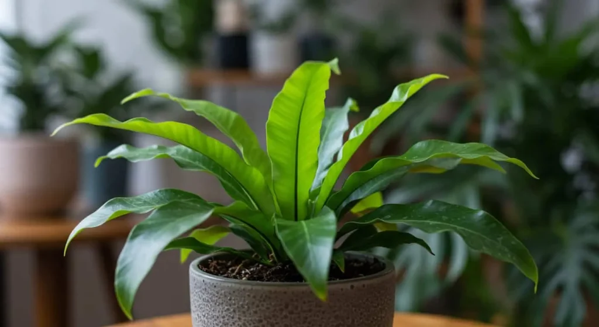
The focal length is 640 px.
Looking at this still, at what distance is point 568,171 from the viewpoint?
1.43 m

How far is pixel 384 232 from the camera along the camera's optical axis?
59 cm

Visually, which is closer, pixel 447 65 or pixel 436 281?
pixel 436 281

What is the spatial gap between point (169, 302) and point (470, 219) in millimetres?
1652

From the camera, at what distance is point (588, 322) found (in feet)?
4.68

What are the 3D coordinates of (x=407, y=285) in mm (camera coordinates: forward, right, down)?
(1270, 213, 241)

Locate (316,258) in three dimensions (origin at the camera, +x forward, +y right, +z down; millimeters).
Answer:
(438, 11, 65)

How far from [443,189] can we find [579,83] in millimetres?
380

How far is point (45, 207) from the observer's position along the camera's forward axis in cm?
139

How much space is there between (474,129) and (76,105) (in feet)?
3.30

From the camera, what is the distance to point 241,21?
181cm

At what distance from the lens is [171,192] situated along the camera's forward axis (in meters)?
0.58

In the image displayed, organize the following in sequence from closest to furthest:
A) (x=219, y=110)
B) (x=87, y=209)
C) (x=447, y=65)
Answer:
(x=219, y=110)
(x=87, y=209)
(x=447, y=65)

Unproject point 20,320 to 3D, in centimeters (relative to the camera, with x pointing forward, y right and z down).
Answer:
(188, -82, 46)

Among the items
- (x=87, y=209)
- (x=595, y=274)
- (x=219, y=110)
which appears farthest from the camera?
(x=87, y=209)

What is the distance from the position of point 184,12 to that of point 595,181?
1169 mm

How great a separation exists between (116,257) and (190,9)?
2.50ft

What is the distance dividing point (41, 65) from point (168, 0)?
21.8 inches

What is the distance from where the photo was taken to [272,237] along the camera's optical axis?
57 cm

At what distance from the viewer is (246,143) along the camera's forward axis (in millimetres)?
600

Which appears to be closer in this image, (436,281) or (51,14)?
(436,281)

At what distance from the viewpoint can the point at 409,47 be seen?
195 cm

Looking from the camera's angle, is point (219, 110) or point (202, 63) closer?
point (219, 110)
